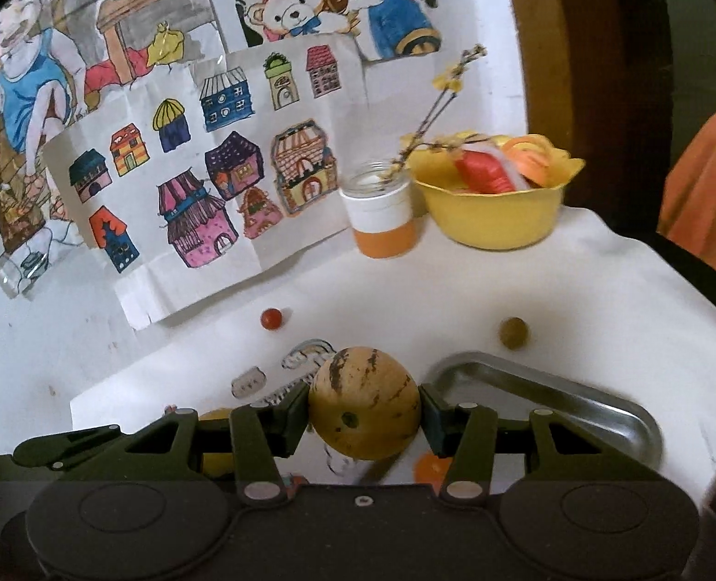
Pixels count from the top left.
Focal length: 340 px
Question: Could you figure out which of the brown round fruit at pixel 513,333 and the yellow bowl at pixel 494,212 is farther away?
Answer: the yellow bowl

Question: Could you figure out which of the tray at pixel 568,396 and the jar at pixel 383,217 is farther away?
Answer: the jar

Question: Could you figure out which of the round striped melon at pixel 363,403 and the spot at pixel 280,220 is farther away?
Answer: the spot at pixel 280,220

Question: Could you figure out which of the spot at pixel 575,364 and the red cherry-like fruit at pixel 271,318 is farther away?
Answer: the red cherry-like fruit at pixel 271,318

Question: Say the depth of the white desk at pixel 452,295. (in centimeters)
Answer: 36.1 cm

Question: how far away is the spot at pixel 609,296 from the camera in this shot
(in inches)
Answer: 11.7 in

